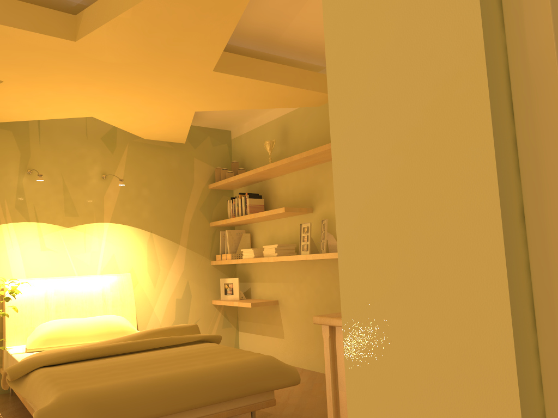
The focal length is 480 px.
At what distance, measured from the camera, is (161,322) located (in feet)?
15.1

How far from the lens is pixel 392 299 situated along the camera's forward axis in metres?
0.83

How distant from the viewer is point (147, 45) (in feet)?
8.80

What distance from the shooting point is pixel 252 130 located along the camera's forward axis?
4.97m

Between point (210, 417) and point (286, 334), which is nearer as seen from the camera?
point (210, 417)

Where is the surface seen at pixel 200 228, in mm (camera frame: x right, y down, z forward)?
(-806, 205, 4978)

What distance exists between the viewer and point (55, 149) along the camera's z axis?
425 cm

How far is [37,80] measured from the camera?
3091mm

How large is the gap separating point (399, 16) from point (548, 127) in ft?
1.03

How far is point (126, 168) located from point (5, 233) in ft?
3.85

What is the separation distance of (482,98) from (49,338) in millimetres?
3512

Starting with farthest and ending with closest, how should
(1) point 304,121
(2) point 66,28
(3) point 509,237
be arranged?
(1) point 304,121 → (2) point 66,28 → (3) point 509,237

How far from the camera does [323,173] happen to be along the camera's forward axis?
4.04m

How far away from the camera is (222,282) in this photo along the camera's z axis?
193 inches

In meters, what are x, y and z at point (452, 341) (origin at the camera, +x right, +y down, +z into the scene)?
(0.26, 0.20, 0.73)

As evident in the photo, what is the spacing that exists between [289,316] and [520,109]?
3.84 metres

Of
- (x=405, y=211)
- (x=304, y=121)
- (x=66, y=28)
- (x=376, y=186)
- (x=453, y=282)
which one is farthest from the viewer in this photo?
(x=304, y=121)

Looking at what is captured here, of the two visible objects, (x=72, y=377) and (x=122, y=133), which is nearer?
(x=72, y=377)

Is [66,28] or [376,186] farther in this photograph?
[66,28]

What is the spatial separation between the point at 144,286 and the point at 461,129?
4.22 m

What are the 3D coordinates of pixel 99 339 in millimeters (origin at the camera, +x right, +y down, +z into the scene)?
(-1317, 960, 3556)

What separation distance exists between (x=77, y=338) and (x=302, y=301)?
1825 millimetres

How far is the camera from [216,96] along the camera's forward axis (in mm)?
3524
